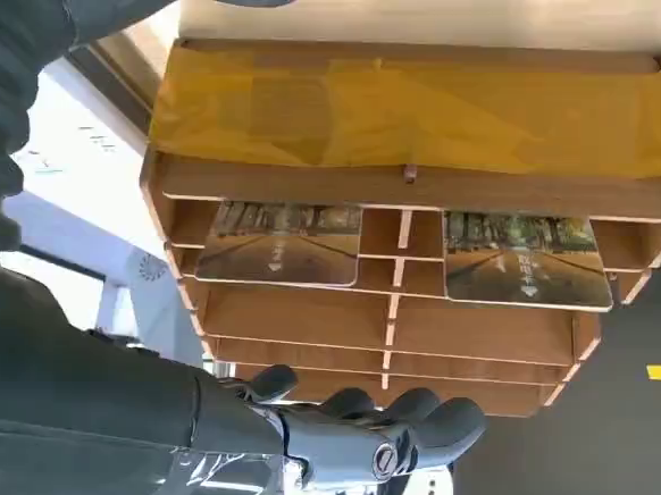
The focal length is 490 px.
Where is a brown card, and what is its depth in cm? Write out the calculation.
Location: (277, 243)
Edge pixels: (207, 240), (358, 247)
Size in the image = √((358 - 207)² + (247 - 240)²) = 151 px
Real size ≈ 5.3 cm
Distance = focal length · real size / size in the image = 490 · 5.3 / 151 = 17.2 cm
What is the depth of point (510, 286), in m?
0.160
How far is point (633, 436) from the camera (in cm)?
34.1
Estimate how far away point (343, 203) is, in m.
0.180
